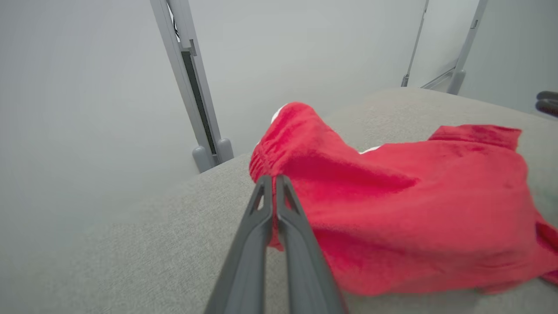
Query: does the spot at (382, 119) sit closer to the lens than the grey metal post at pixel (196, 95) does
(yes/no)
Result: Yes.
Query: Measure the straight-line distance from the spot at (251, 38) to the grey metal post at pixel (196, 95).
Result: Approximately 20.8 cm.
Query: Need the farther of the spot at (301, 17) and the spot at (80, 247) from the camera.
Result: The spot at (301, 17).
Query: I'm checking: the spot at (86, 223) further than 30 cm from the camera? (yes/no)
Result: Yes.
Query: Could you estimate how far the spot at (251, 38) is from the camera?
Result: Approximately 55.1 cm.
Query: Along the viewing direction, how far away is the spot at (86, 222)?
Result: Approximately 50.9 cm.
Query: what depth is the spot at (222, 63) at
Result: Approximately 53.6 cm.
